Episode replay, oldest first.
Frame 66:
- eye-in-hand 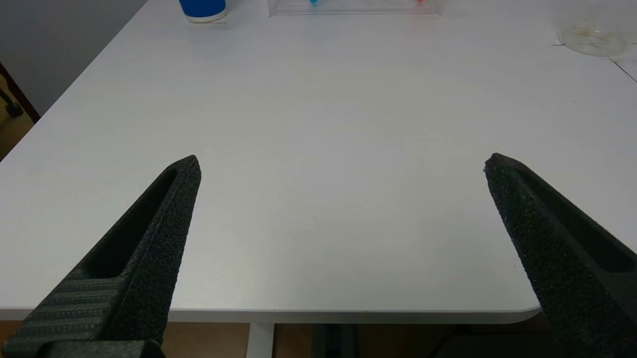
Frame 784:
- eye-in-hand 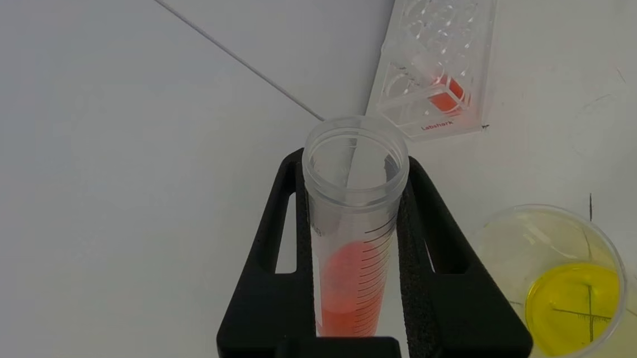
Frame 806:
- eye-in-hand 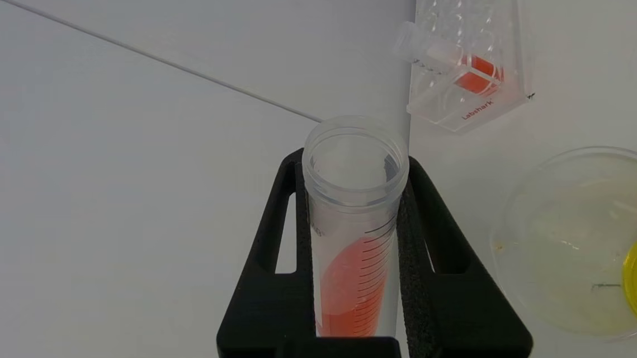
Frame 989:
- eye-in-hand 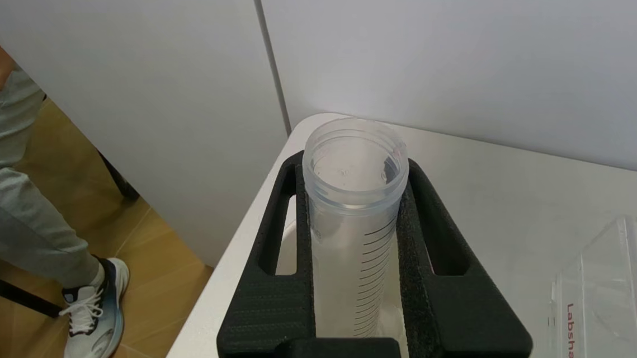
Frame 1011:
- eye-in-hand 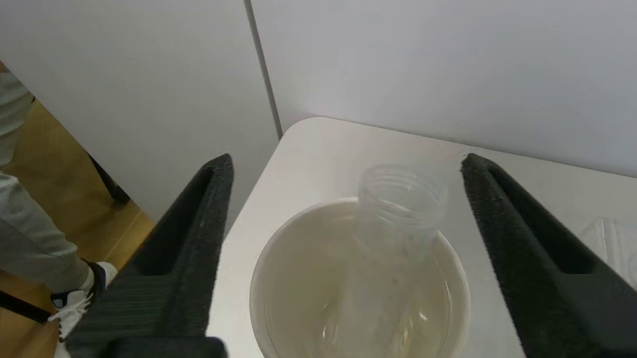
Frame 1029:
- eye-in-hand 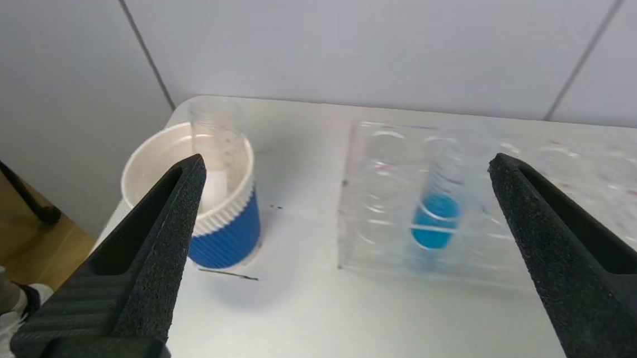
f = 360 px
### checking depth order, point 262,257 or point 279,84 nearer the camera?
Point 262,257 is nearer the lens.

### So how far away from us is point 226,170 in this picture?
Its depth is about 24.2 cm.

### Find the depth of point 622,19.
Approximately 27.9 cm.

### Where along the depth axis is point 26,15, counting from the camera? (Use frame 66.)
Somewhere near 74.3 cm.

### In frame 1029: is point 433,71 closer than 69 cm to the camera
yes

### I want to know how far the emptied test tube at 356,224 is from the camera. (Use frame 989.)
Depth: 11.1 cm.

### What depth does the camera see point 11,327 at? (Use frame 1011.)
Roughly 105.2 cm.

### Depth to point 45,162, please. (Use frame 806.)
Somewhere near 32.2 cm.

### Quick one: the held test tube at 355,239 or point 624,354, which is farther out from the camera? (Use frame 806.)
The farther one is point 624,354.

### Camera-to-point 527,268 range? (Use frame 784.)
The camera is 30.1 cm from point 527,268.

